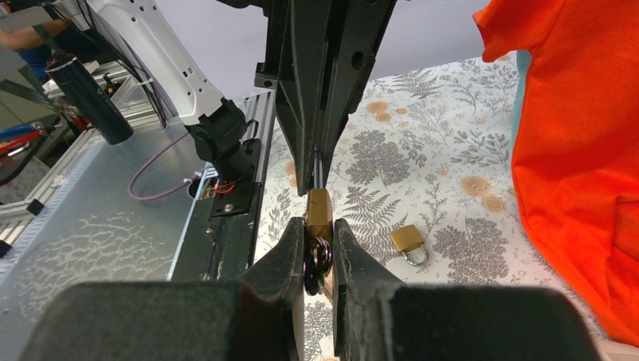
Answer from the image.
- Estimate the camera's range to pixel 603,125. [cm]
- The depth is 31.9 centimetres.
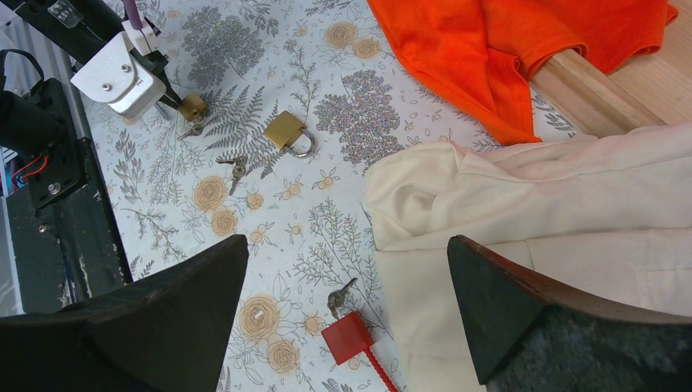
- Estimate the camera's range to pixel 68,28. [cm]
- The depth is 29.1 centimetres.
